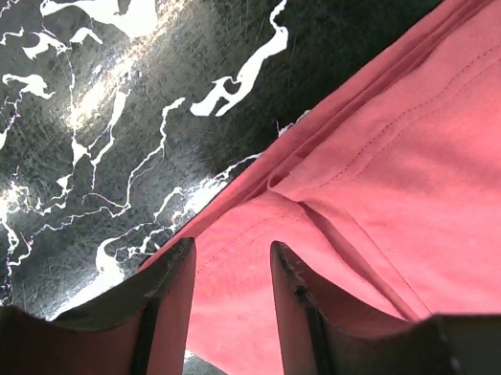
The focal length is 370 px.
Query: How far do I shift left or right to line up with the cloth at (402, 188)?
Result: right 8 centimeters
Query: Advance the TCP 4.4 centimeters along its approach direction: would it remain short of the cloth?
Result: no
